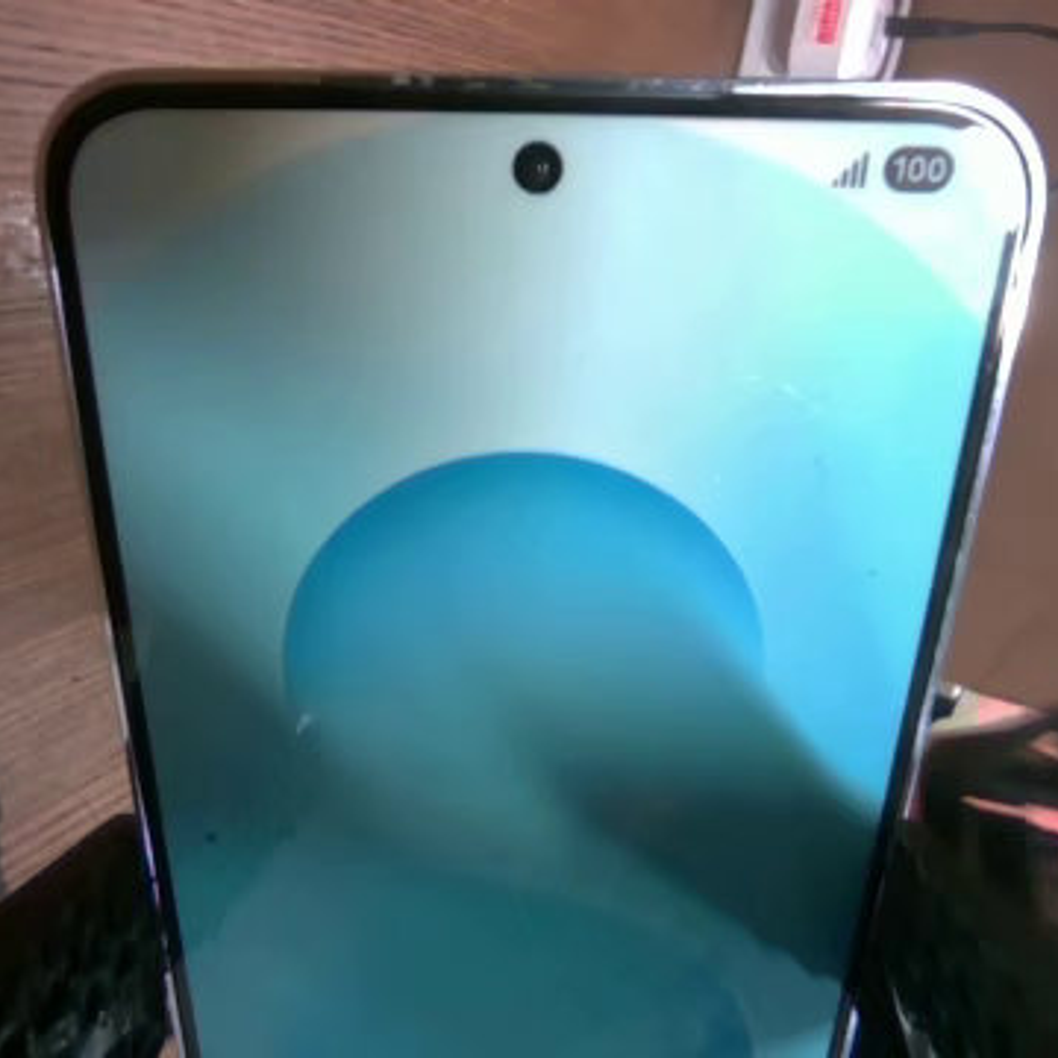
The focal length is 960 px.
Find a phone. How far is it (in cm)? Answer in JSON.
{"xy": [539, 351], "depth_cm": 6.9}
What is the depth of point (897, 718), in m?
0.081
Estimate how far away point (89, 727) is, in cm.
22.5
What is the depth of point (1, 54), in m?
0.160
